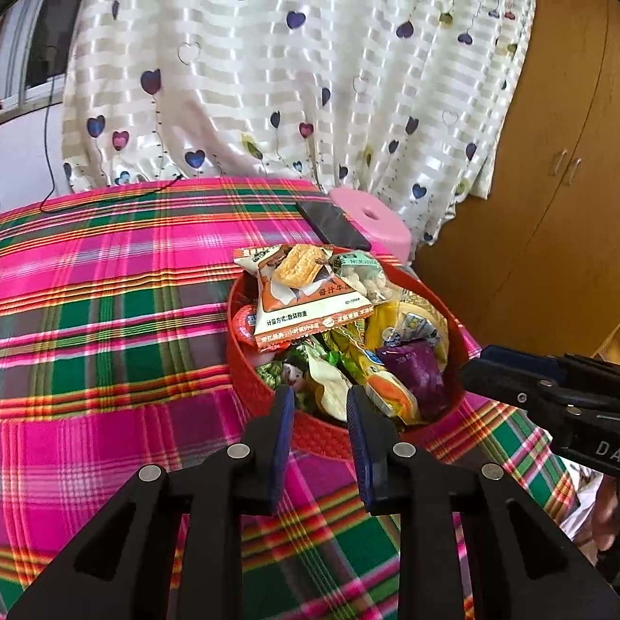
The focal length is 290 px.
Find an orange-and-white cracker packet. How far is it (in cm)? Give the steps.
Pixel: (301, 298)
Edges: (293, 245), (316, 333)
Size in the image = √((316 - 293)² + (333 - 245)²) = 91 px
Physical size ≈ 6.8 cm
Depth = focal length · physical size / size in the image = 290 · 6.8 / 91 = 21.7 cm
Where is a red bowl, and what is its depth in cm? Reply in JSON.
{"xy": [315, 436], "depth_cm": 17.4}
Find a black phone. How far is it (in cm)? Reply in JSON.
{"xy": [328, 220], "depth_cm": 47.4}
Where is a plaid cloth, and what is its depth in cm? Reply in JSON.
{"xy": [92, 308], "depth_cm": 23.5}
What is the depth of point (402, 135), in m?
0.705
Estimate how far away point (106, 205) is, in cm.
38.1
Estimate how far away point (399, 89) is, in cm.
57.4
